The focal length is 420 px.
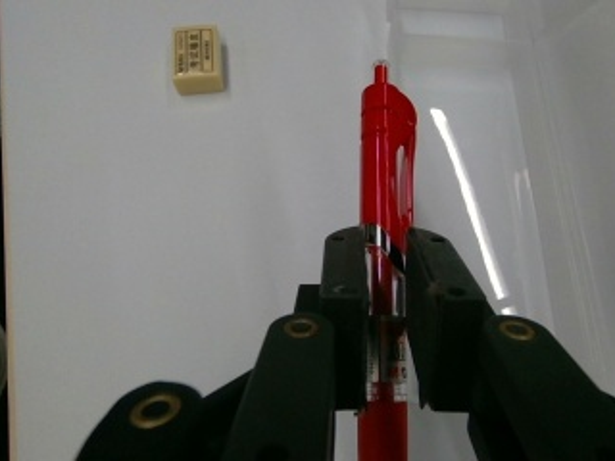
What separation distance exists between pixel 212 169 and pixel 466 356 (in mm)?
158

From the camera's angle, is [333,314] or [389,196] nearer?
[333,314]

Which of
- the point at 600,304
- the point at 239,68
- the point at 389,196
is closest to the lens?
the point at 389,196

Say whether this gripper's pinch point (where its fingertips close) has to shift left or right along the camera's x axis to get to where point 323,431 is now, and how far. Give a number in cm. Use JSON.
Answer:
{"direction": "left", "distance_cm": 1.6}

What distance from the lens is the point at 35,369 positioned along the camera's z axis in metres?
0.172

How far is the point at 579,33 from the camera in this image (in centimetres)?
22.8

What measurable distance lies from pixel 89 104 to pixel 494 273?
0.211 metres

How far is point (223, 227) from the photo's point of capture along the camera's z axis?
0.191 metres

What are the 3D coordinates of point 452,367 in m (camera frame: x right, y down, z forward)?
(0.025, 0.024, 0.070)

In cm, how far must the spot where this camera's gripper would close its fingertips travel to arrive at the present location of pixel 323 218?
8.1

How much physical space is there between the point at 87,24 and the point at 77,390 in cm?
18.9

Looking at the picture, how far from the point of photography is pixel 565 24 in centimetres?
23.0

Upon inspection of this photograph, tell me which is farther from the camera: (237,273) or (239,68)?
(239,68)

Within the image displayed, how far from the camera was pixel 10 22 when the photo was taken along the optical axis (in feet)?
0.776

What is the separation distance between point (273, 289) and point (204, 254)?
34mm

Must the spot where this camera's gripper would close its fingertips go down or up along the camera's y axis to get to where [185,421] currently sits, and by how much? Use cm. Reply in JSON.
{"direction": "down", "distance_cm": 1.8}

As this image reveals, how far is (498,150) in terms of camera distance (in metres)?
0.201

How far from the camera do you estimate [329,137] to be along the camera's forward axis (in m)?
0.206

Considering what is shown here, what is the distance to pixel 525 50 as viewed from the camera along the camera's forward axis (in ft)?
0.733

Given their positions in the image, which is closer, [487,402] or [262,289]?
[487,402]

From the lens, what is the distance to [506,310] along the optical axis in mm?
174

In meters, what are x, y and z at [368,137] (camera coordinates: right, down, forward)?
(0.015, -0.023, 0.103)

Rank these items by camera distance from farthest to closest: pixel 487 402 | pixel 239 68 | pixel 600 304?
pixel 239 68 → pixel 600 304 → pixel 487 402

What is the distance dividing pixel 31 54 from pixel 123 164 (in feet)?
0.285

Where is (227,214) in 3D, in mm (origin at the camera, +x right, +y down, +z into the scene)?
(-36, -7, 193)

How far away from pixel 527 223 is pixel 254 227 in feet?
0.414

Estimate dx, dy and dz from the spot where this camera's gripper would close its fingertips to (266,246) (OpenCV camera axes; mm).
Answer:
(-36, 1, 76)
